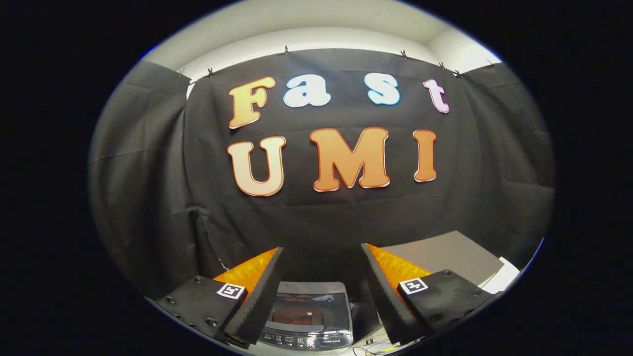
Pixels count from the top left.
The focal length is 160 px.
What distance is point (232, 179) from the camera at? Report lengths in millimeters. ~796 mm
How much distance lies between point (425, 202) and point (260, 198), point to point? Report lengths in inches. ~36.3 in
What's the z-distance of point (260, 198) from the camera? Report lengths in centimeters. ~80.2 cm
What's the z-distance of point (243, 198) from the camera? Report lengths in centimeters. ~81.0 cm
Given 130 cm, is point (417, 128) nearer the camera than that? Yes
